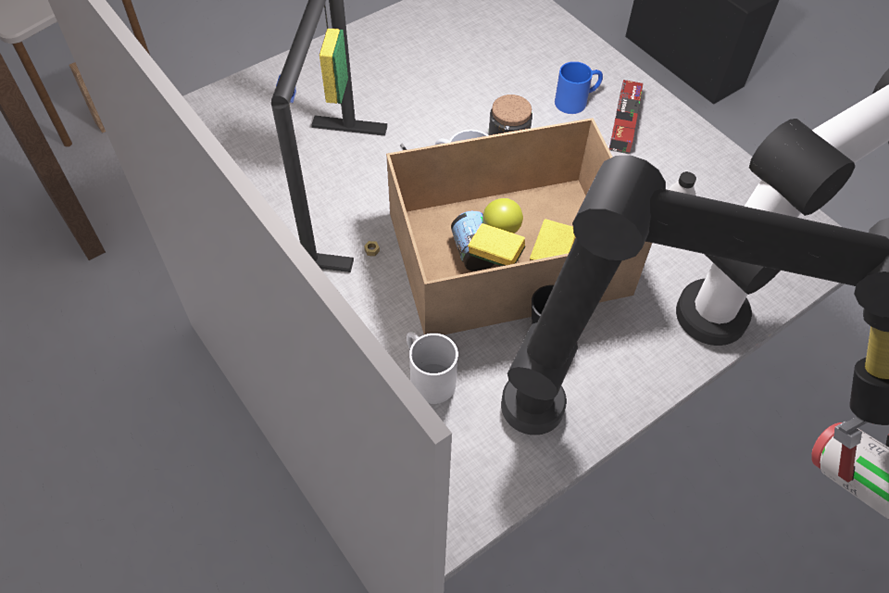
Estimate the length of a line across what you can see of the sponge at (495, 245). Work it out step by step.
Actual size ~ 9.3 cm
Edge pixels: (472, 238), (520, 254)
Size in pixels = sqrt((520 - 472)**2 + (254 - 238)**2) = 51 px
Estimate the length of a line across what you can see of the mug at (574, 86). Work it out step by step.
Actual size ~ 11.2 cm
Edge pixels: (564, 112), (585, 64)
Size in pixels = sqrt((585 - 564)**2 + (112 - 64)**2) = 52 px
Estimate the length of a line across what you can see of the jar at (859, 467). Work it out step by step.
Actual size ~ 7.6 cm
Edge pixels: (845, 489), (878, 442)
Size in pixels = sqrt((878 - 845)**2 + (489 - 442)**2) = 57 px
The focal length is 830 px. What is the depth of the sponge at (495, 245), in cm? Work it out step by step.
Distance from the camera = focal length * actual size / size in pixels = 830 * 9.3 / 51 = 151.4 cm
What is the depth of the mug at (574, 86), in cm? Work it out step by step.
Distance from the camera = focal length * actual size / size in pixels = 830 * 11.2 / 52 = 178.8 cm
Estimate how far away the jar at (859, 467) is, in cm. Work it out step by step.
Distance from the camera = focal length * actual size / size in pixels = 830 * 7.6 / 57 = 110.7 cm
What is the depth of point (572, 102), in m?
1.787
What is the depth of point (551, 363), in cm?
121.9
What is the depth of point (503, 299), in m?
1.442
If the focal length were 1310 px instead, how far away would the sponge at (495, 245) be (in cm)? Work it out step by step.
Distance from the camera = focal length * actual size / size in pixels = 1310 * 9.3 / 51 = 238.9 cm
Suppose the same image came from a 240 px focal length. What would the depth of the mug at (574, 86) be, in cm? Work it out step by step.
Distance from the camera = focal length * actual size / size in pixels = 240 * 11.2 / 52 = 51.7 cm
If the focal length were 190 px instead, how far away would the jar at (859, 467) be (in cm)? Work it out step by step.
Distance from the camera = focal length * actual size / size in pixels = 190 * 7.6 / 57 = 25.3 cm
